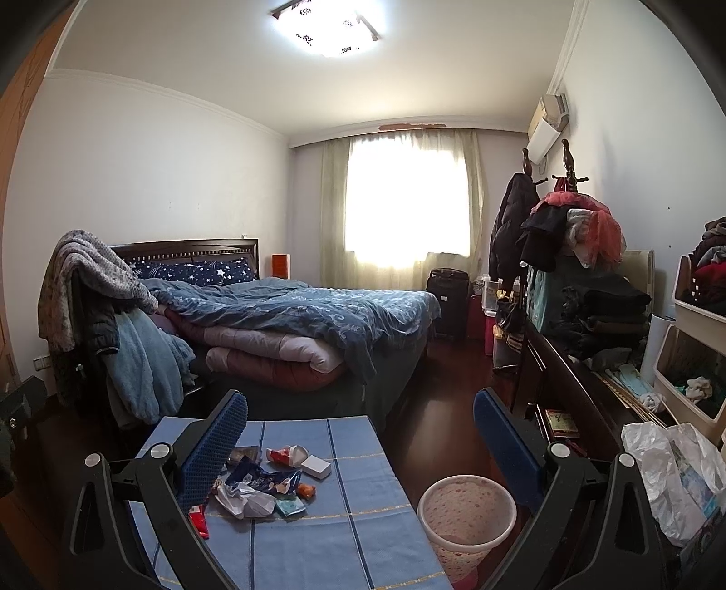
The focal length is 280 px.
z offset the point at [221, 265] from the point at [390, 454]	4 ft
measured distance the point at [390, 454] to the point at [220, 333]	3 ft
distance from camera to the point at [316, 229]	12 ft
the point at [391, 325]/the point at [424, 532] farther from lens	the point at [391, 325]
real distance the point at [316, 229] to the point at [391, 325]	9 ft
